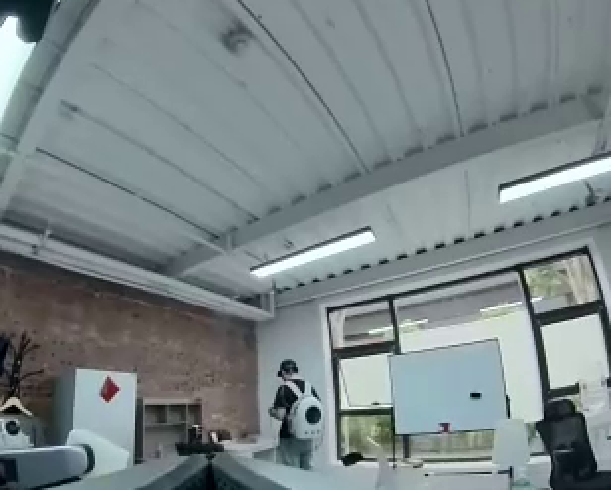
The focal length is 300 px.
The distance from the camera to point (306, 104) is 1.84 metres.
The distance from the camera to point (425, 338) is 4.01 metres.
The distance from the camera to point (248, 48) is 1.46 metres.
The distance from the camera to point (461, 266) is 3.83 metres.
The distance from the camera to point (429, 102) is 1.93 metres.
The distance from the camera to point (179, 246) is 3.05 metres.
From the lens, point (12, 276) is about 1.74 metres away.
